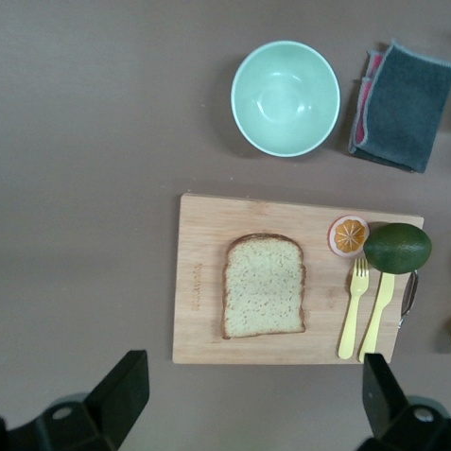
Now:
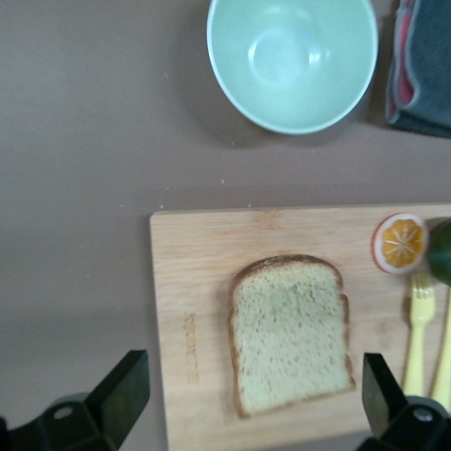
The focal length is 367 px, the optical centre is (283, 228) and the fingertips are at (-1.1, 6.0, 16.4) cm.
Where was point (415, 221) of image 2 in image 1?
[360, 222]
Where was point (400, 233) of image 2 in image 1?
[348, 228]
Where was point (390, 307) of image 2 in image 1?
[336, 280]
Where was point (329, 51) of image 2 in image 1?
[311, 103]
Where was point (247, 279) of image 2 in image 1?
[239, 245]
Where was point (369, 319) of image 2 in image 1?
[321, 285]
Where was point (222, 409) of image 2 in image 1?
[212, 332]
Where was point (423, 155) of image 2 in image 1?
[373, 176]
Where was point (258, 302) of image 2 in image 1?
[245, 261]
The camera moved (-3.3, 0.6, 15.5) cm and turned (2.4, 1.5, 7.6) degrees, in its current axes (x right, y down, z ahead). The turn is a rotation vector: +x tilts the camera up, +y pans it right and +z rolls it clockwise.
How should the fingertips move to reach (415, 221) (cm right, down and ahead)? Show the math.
In image 1: (360, 222)
Lens distortion: small
Corrected for the turn = (360, 222) rotated by (-2.4, -1.5, -7.6) degrees = (350, 228)
Shift in x = 350 - 415 = -65 px
Pixels from centre = 350 - 283 = 67 px
Depth = (focal length · move right - pixels from centre · move ahead) / shift = (367 · (-3.3) - 67 · 15.5) / (-65) = (-1211.1 - 1038.5) / (-65) = -2249.6 / (-65) = 34.6 cm
Right of the camera = (x - centre x) · depth / focal length = (415 - 283) · 34.6 / 367 = 12.4 cm
Down from the camera = (y - centre y) · depth / focal length = (221 - 228) · 34.6 / 367 = -0.7 cm
Offset = (right, down, depth) - fingertips = (12.4, -0.7, 34.6) - (-1.1, 6.0, 16.4) = (13.5, -6.7, 18.2) cm
Is that point where the fingertips would close? no
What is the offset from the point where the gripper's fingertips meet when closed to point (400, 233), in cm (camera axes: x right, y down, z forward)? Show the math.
In image 1: (348, 228)
Lens distortion: small
Corrected for the turn = (348, 228) rotated by (-2.4, -1.5, -7.6) degrees = (339, 235)
Shift in x = 339 - 400 = -61 px
Pixels from centre = 339 - 283 = 56 px
Depth = (focal length · move right - pixels from centre · move ahead) / shift = (367 · (-3.3) - 56 · 15.5) / (-61) = (-1211.1 - 868) / (-61) = -2079.1 / (-61) = 34.1 cm
Right of the camera = (x - centre x) · depth / focal length = (400 - 283) · 34.1 / 367 = 10.9 cm
Down from the camera = (y - centre y) · depth / focal length = (233 - 228) · 34.1 / 367 = 0.5 cm
Offset = (right, down, depth) - fingertips = (10.9, 0.5, 34.1) - (-1.1, 6.0, 16.4) = (12.0, -5.5, 17.7) cm
Is that point where the fingertips would close? no
